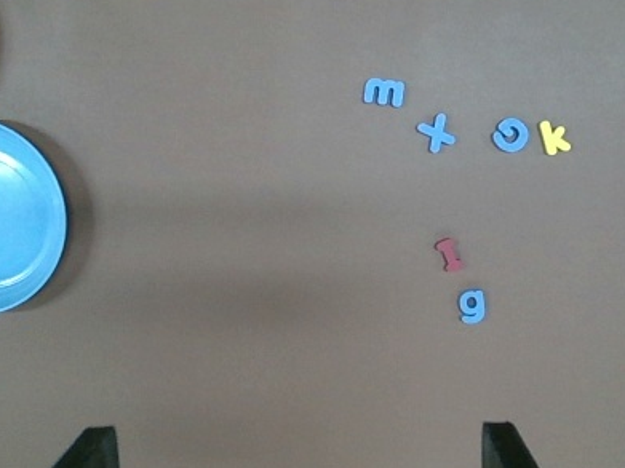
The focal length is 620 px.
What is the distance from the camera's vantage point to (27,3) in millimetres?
610

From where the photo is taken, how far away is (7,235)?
2.105 feet

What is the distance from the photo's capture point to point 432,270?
60.9cm

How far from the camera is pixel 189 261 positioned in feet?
2.079

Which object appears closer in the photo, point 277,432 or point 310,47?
point 310,47

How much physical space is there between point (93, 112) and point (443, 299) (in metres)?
0.394

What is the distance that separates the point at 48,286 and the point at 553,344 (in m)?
0.517

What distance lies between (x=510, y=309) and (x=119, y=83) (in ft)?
1.465

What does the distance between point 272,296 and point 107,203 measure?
7.50 inches

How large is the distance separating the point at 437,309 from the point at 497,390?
0.344ft

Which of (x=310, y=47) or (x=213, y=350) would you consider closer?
(x=310, y=47)

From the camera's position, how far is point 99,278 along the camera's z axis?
646 millimetres

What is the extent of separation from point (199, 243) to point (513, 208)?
31.3cm

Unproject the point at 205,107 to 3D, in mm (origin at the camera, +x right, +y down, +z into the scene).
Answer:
(-104, -124, 607)

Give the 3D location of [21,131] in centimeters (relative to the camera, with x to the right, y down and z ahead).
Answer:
(-29.2, -10.3, 63.0)

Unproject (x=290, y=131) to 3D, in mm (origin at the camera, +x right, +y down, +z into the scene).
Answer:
(-21, -100, 602)

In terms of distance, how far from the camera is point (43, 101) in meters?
0.623

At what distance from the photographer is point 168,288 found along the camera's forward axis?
25.21 inches

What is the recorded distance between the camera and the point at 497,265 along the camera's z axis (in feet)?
1.973

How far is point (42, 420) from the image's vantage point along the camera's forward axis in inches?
26.69

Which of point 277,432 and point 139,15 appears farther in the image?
point 277,432
